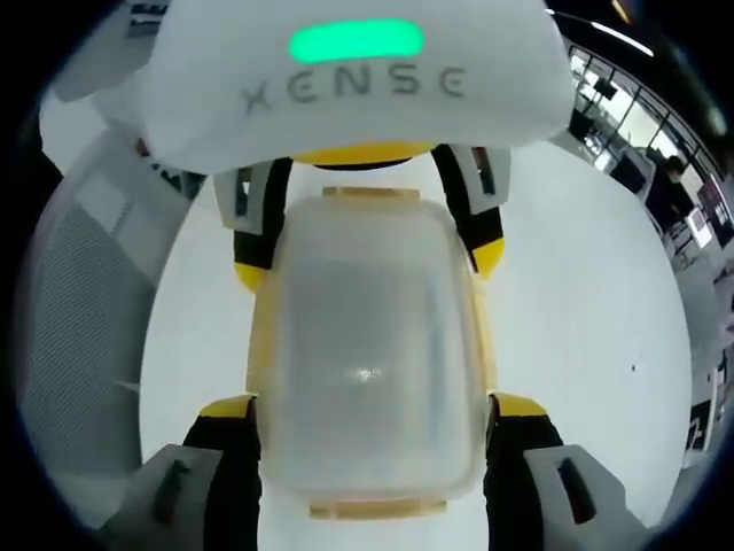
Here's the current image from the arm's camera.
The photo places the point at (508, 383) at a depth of 16.9 centimetres.
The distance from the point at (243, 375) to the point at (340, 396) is 7.9 centimetres.
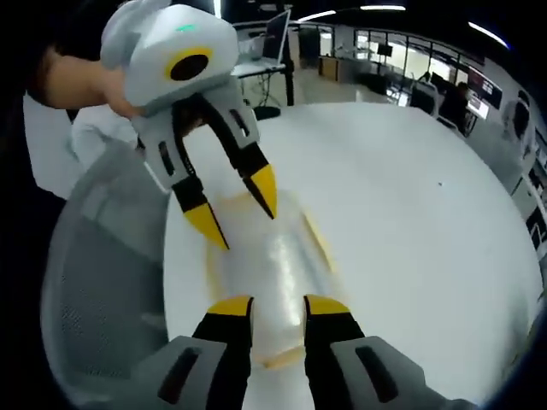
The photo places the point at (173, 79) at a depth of 7.1 centimetres.
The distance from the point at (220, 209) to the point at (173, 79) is 23.8 centimetres.
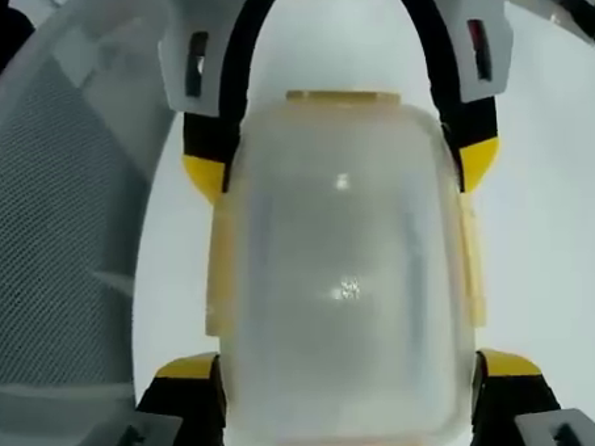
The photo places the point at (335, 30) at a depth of 26.4 centimetres.
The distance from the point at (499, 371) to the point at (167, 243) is 21.9 centimetres.
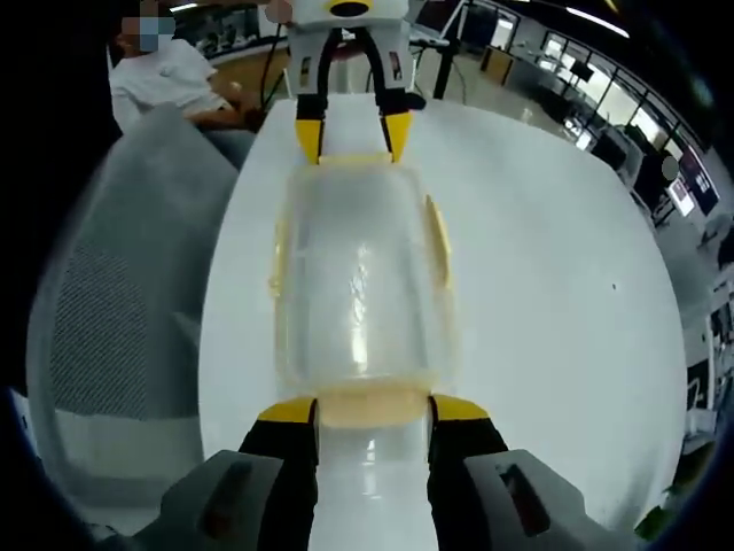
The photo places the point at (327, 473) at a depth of 15.4 centimetres.
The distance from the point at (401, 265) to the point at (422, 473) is 18.5 centimetres.
